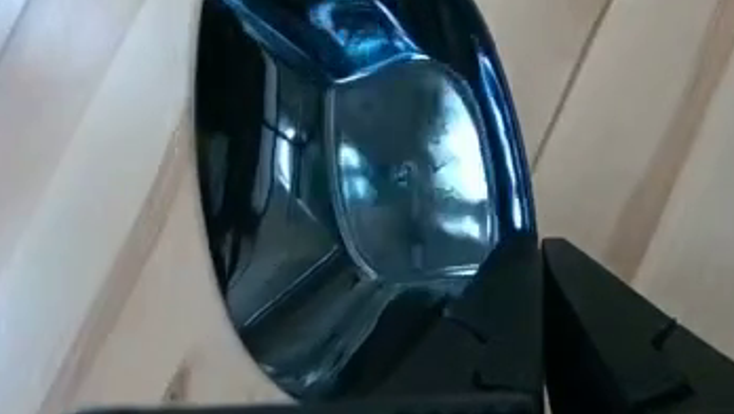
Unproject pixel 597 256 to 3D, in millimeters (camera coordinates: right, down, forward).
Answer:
(74, 16, 213)

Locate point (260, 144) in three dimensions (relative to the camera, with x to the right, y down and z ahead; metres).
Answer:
(-0.023, -0.014, 0.158)

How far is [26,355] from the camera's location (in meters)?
0.290

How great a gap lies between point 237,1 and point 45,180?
0.179m

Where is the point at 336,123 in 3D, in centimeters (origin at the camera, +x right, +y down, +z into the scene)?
(-0.6, -1.8, 15.2)

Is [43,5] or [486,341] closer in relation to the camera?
[486,341]

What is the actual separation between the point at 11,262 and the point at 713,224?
26.5 centimetres

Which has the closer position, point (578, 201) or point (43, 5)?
point (578, 201)

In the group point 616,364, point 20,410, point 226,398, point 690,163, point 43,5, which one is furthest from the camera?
point 43,5

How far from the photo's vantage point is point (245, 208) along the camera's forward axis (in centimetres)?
15.9

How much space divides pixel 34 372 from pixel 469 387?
0.867 feet

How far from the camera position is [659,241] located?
206 millimetres

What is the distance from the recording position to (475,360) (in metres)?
0.067

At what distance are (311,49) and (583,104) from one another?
0.359 ft

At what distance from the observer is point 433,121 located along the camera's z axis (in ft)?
0.457

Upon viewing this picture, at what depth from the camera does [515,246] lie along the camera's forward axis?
101 millimetres

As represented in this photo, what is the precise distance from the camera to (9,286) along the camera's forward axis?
0.974 feet

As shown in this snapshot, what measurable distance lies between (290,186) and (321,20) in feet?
0.122

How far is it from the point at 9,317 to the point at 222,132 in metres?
0.181

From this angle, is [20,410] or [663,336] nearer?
[663,336]

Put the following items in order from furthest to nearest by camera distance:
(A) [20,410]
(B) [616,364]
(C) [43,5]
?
1. (C) [43,5]
2. (A) [20,410]
3. (B) [616,364]

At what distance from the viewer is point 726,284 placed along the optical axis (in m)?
0.198

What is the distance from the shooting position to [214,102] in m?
0.158
